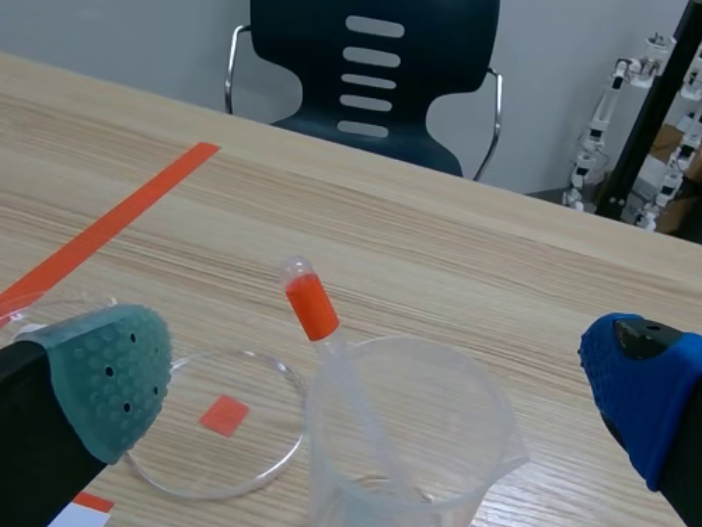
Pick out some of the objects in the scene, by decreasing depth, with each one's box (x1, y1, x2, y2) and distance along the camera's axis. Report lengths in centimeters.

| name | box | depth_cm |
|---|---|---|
| clear petri dish | [128, 350, 304, 500] | 28.7 |
| plastic dropper | [279, 256, 418, 502] | 19.2 |

